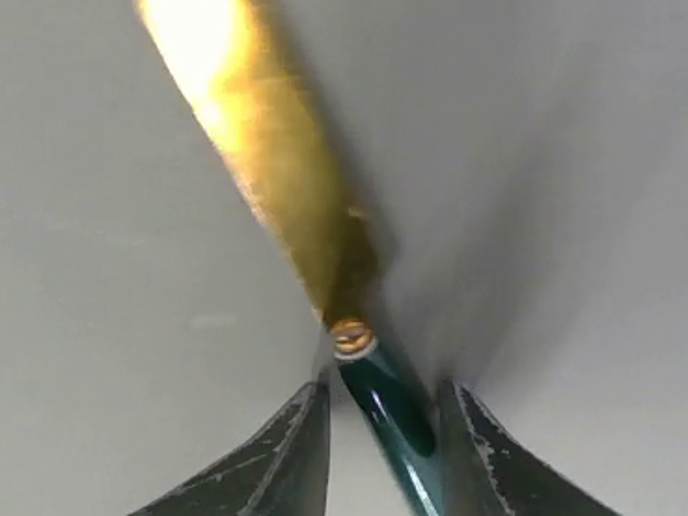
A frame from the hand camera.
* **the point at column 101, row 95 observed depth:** 5 inches.
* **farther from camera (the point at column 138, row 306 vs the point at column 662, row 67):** The point at column 138, row 306.
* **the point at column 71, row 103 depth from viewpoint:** 5 inches.
